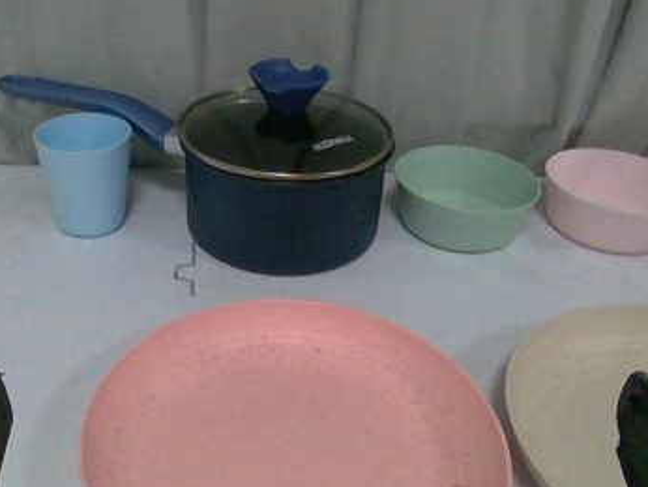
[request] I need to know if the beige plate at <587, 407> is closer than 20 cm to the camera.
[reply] no
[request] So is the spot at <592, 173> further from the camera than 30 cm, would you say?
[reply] yes
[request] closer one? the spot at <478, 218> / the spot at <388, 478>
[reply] spot at <388, 478>
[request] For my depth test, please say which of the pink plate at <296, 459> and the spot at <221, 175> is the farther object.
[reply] spot at <221, 175>
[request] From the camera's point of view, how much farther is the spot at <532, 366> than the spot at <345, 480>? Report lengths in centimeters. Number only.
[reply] 6.6
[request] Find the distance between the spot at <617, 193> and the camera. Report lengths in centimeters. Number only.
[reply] 71.7
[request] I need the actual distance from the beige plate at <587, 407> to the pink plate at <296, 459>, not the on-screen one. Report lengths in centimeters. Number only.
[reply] 18.1
